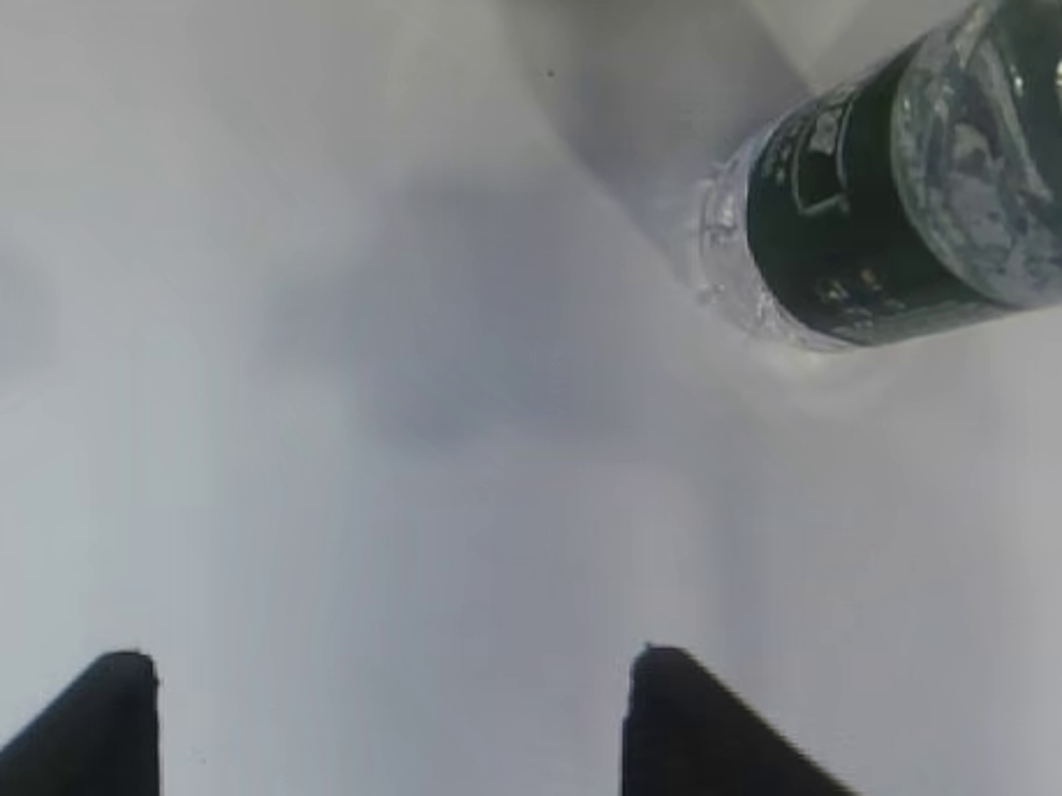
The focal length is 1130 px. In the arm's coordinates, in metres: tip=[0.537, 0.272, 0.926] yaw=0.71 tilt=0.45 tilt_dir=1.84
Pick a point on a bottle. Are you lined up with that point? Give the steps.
Bottle: at (931, 197)
Where the gripper would land: (262, 593)
Gap right in the picture: about 0.104 m
Gap up in the picture: about 0.074 m
Picture right, in the arm's axes = (cos(yaw), sin(yaw)) = (cos(0.71), sin(0.71)) = (0.758, 0.652)
Picture up, in the arm's axes = (-sin(yaw), cos(yaw)) = (-0.652, 0.758)
Move = gap right * picture right + gap up * picture up = 0.104 * (0.758, 0.652) + 0.074 * (-0.652, 0.758) = (0.031, 0.124) m
New position = tip + move = (0.537, 0.272) + (0.031, 0.124) = (0.568, 0.396) m
Distance to move = sqrt(0.031^2 + 0.124^2) = 0.128 m
Lined up (within 0.02 m)? 0.128 >= 0.02, so no
